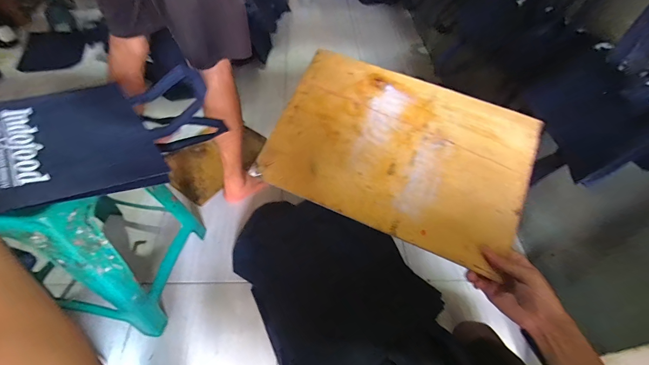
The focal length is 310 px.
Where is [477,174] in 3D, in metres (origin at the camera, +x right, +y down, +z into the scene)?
(0.240, -0.011, 0.513)

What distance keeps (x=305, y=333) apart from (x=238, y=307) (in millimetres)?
265

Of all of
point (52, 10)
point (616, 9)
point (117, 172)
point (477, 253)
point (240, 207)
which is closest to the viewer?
point (477, 253)

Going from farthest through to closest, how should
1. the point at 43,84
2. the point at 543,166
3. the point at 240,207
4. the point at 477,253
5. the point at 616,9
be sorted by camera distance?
the point at 43,84 → the point at 240,207 → the point at 543,166 → the point at 616,9 → the point at 477,253

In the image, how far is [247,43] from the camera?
75.5 cm

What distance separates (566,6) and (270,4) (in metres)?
1.41

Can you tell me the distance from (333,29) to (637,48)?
5.734 ft

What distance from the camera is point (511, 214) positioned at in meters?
0.49

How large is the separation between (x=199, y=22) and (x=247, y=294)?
706 millimetres

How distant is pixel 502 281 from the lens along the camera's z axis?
17.79 inches

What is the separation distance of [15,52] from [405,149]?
205.7cm

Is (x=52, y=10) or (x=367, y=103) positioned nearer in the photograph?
(x=367, y=103)

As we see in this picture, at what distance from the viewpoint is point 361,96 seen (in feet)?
1.79

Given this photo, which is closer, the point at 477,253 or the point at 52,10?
the point at 477,253

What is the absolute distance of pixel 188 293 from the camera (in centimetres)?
89.6

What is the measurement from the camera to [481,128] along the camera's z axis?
1.773 feet

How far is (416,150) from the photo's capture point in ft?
1.68

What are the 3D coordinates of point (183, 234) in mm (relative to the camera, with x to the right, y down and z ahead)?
(-411, 153, 888)

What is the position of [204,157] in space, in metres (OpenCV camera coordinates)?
(-0.461, -0.094, 1.189)

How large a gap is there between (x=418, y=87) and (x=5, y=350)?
0.61m

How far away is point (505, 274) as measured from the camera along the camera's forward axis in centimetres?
45.0

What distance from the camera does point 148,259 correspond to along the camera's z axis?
3.107ft

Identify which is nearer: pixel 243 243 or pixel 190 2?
pixel 190 2
